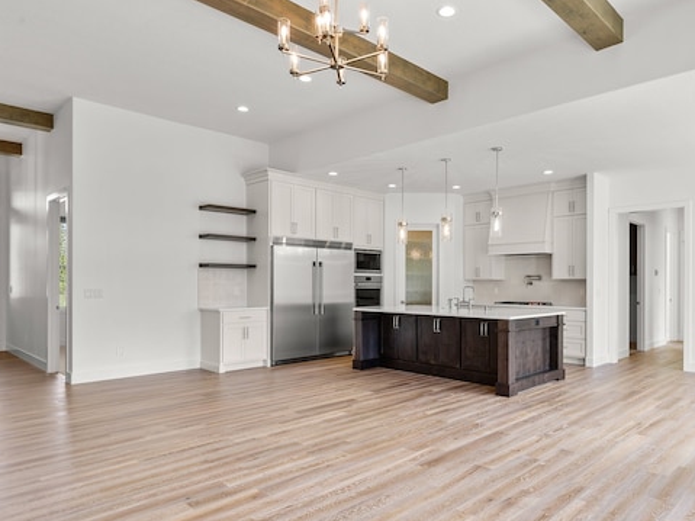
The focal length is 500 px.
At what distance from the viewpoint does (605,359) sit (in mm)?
7445

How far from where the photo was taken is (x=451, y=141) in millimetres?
5742

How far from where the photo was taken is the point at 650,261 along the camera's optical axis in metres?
9.44

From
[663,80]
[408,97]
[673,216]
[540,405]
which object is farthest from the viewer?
[673,216]

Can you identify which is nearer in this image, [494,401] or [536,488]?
[536,488]

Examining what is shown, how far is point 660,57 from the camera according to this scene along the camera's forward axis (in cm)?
402

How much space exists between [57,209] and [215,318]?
2.57m

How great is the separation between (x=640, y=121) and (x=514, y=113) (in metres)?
1.28

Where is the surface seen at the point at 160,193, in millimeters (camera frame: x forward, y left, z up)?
(6729, 2484, 879)

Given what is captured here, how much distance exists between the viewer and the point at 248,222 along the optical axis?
25.2ft

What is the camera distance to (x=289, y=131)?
23.9 feet

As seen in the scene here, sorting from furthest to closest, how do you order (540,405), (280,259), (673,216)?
(673,216), (280,259), (540,405)

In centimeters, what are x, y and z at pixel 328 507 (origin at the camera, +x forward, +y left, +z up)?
(265, 10, -132)

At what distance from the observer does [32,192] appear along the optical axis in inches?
302

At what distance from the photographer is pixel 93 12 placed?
407cm

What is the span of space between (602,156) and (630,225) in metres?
3.72

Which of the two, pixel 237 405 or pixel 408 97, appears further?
pixel 408 97

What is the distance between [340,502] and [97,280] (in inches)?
184

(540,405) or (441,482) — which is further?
(540,405)

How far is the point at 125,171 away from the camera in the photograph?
6.43 m

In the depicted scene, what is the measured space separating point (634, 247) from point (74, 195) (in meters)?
9.45

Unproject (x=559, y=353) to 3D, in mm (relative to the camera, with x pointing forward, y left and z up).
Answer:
(6044, -2556, -1125)

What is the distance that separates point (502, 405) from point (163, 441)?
3058 millimetres
